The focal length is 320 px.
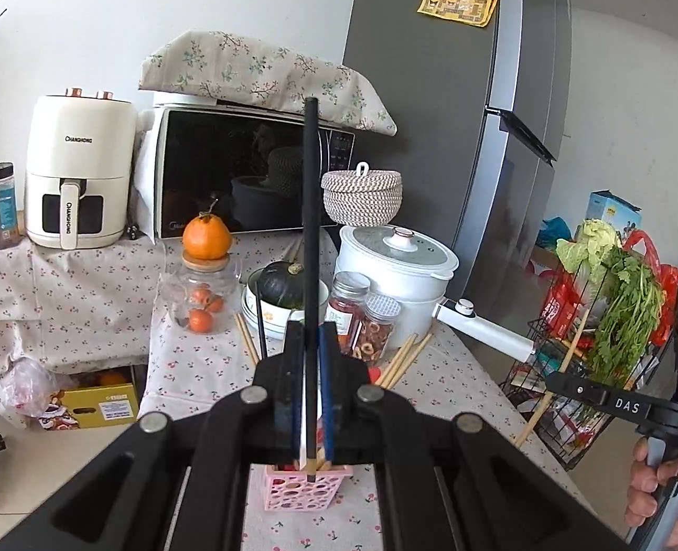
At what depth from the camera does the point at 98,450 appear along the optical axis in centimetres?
47.8

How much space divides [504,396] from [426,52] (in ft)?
2.76

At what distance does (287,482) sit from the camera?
9.64 inches

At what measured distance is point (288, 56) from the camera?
1.639ft

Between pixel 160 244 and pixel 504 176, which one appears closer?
pixel 160 244

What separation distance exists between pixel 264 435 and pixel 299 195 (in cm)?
67.7

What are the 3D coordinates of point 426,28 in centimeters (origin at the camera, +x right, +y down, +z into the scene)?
(26.1, -66.8, 67.1)

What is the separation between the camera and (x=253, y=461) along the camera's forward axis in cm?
6.7

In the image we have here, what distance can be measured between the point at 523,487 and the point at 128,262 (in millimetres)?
661

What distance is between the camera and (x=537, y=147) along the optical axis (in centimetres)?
85.9

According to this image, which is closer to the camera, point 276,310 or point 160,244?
point 276,310

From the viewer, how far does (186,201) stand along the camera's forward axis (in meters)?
0.53

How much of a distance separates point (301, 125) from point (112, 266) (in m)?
0.48

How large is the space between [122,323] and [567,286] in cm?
89.7

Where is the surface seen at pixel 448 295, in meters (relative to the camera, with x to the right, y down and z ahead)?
(0.286, 0.056, 0.807)

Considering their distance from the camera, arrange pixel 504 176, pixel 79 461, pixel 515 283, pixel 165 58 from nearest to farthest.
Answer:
pixel 165 58 < pixel 79 461 < pixel 504 176 < pixel 515 283

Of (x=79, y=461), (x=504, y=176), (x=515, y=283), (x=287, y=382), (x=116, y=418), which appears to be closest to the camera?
(x=287, y=382)

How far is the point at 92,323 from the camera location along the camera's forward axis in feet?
1.62

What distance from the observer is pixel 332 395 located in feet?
0.26

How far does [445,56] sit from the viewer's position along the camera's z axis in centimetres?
66.2

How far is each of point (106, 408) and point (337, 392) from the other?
71.4 centimetres

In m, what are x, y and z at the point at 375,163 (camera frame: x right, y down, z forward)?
(0.110, -0.326, 0.902)

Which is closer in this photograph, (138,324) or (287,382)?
(287,382)
